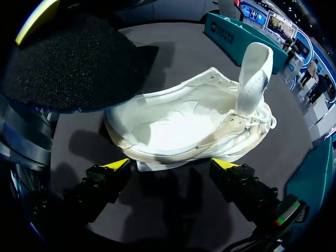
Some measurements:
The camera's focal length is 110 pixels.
In this photo, of the table located at (173, 47) and the shoe located at (184, 126), the one closer to the camera is the shoe.
As far as I can tell, point (236, 139) is 11.8 cm from the camera.
In the depth comparison of point (112, 147) and point (171, 72), the closer one is point (112, 147).
Point (169, 57) is at a depth of 31.5 cm.
From the viewpoint of this photo, point (253, 143) is 13.8 cm away.
The camera sees point (237, 154) at a depth of 14.6 cm.
